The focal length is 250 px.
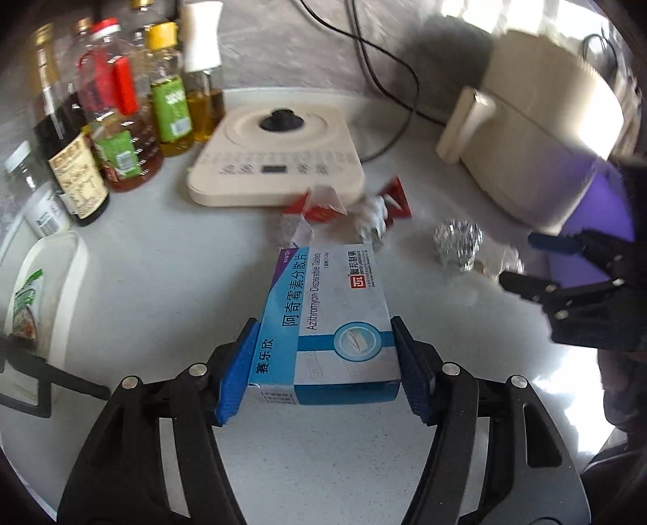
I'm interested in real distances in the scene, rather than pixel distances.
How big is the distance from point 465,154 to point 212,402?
406 mm

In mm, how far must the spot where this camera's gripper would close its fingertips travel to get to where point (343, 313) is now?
20

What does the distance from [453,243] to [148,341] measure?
0.25 metres

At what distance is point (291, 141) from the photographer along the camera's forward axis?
0.826 feet

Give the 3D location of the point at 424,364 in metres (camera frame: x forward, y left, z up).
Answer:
(0.074, -0.034, -0.036)

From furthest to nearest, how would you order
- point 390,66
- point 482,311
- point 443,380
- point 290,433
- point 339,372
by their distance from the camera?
point 390,66
point 482,311
point 290,433
point 339,372
point 443,380

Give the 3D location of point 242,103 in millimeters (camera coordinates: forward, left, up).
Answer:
(318, 124, 242)

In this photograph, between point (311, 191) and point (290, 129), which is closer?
point (311, 191)

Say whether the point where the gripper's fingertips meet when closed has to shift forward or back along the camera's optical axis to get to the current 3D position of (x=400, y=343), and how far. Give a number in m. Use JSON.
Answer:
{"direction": "back", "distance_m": 0.037}

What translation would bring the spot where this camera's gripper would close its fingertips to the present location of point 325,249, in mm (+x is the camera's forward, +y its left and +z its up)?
(30, -2, 41)

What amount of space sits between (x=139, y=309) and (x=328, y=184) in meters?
0.19

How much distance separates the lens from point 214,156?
0.23 metres

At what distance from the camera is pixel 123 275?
6.50 inches

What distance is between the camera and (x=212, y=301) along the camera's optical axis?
165mm

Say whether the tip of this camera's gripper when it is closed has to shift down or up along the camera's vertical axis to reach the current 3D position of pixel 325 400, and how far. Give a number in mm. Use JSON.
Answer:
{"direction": "down", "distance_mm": 24}

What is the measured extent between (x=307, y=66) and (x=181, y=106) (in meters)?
0.19

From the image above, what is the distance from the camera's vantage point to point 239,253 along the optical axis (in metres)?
0.19

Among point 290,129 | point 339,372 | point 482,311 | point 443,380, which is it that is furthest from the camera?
point 290,129

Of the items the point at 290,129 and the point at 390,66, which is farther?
the point at 390,66

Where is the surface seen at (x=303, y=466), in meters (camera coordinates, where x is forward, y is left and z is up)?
(0.108, 0.012, -0.122)

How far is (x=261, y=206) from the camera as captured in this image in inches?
8.19

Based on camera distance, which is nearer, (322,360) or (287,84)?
(322,360)

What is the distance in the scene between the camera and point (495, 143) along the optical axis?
0.784 feet

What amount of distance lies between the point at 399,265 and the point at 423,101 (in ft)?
1.07

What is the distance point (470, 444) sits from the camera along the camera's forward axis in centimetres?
3.9

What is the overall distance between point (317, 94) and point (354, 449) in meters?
0.42

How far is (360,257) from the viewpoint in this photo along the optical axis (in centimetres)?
15.1
